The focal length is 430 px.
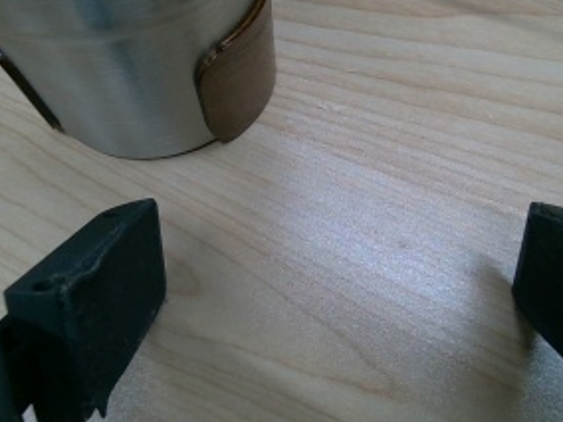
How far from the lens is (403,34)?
138mm

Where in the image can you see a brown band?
(238,66)

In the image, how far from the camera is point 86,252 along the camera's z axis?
6.9 centimetres

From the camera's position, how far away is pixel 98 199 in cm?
11.6

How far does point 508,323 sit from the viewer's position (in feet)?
0.317

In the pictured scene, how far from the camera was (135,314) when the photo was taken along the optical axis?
0.080 meters

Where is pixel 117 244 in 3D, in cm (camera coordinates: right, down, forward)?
(-2.8, 0.6, 7.4)

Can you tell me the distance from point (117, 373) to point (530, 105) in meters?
0.127

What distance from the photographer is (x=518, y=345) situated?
0.310ft

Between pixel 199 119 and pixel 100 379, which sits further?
pixel 199 119

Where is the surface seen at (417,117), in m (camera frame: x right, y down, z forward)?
(0.039, -0.027, 0.123)

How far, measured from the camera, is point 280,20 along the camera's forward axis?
14.2 centimetres

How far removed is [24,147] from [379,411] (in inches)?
4.57

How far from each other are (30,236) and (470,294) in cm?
11.0

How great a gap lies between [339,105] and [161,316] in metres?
0.076

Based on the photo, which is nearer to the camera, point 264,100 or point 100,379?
point 100,379

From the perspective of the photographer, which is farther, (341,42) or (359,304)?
(341,42)

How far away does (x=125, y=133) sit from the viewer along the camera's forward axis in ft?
0.364
